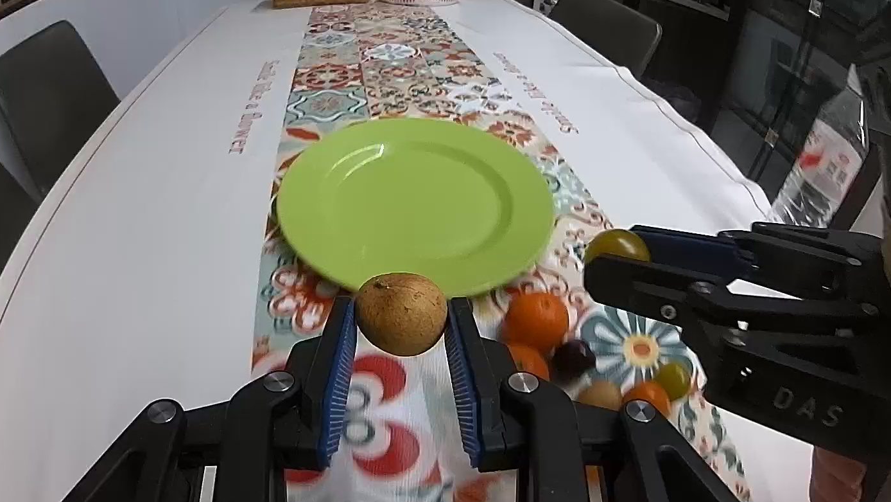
Operator: ok so the tabletop @ x=148, y=222 and the brown fruit @ x=402, y=313, which one is further away from the camera in this shot
(A) the brown fruit
(B) the tabletop
Robot: B
Operator: From where this photo was taken, how far away is the green plate @ x=415, y=212?
(A) 64 centimetres
(B) 31 centimetres
Robot: B
Operator: Set the gripper width for the brown fruit @ x=402, y=313: how wide is it, in centimeters? No need to be exact.
Robot: 3 centimetres
